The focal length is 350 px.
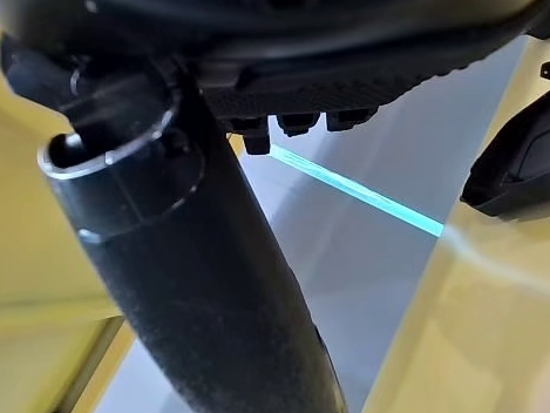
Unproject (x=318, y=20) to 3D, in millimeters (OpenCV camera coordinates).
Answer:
(7, -29, 57)

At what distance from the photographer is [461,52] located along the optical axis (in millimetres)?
67

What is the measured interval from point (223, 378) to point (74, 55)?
65mm

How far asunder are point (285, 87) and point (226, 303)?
0.044 metres

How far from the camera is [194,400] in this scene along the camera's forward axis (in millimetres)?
74

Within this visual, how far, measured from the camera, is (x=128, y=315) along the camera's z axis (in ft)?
0.209

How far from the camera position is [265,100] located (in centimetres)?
7.7

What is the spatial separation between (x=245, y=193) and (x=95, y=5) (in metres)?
0.039

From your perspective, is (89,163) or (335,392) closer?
(89,163)

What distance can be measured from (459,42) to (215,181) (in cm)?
4.9

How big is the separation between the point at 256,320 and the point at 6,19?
0.064 m

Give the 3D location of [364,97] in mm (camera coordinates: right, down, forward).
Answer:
(20, -24, 80)

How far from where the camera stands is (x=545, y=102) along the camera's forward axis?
39.0 cm

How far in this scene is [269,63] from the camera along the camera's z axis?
63 mm

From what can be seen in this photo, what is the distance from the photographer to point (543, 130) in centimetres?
37.6

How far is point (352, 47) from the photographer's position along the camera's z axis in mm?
62

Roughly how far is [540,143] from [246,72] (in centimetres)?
41.5

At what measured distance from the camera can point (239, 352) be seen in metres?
0.070

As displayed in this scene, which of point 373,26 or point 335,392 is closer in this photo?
point 373,26

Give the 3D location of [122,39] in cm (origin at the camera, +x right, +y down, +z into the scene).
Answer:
(-2.3, -2.5, 5.2)

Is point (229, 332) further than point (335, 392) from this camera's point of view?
No
